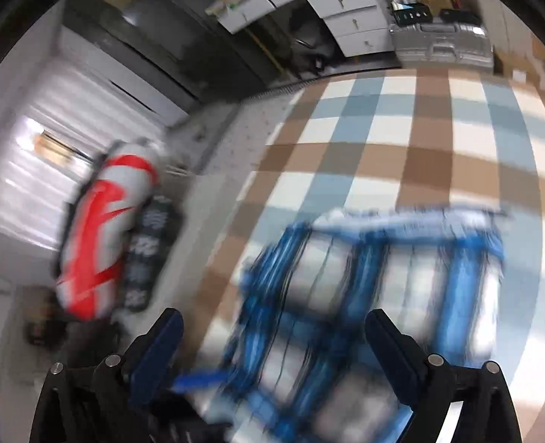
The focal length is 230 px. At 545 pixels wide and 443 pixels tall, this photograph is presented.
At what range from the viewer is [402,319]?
0.175 m

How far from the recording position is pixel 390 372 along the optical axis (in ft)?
0.228

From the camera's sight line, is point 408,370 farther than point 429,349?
No

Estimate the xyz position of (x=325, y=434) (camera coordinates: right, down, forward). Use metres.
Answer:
(0.053, 0.211, 0.155)

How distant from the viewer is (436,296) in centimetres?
16.4

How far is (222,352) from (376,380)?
20.3cm

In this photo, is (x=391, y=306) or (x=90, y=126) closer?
(x=391, y=306)

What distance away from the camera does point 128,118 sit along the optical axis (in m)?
2.116

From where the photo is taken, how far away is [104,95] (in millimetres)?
1783

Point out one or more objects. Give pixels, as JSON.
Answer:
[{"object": "bench", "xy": [421, 161]}, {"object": "folded blue-and-white plaid garment", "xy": [373, 284]}]

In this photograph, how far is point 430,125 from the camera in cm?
24.6

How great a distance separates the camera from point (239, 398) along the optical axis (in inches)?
8.87

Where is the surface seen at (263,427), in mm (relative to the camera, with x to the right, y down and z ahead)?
(-12, 237, 190)

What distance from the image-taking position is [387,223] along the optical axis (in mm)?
222

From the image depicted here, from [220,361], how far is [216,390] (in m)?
0.045

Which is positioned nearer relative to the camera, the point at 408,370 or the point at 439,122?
the point at 408,370

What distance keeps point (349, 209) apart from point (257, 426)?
286mm

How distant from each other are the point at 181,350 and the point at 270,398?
0.187 meters
